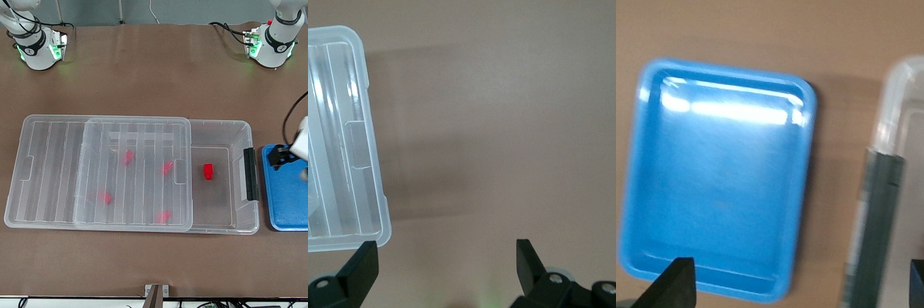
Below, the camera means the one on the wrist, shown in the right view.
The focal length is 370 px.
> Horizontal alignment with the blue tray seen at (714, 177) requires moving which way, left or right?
Pretty sure it's left.
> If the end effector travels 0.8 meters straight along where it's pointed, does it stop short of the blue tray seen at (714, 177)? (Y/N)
N.
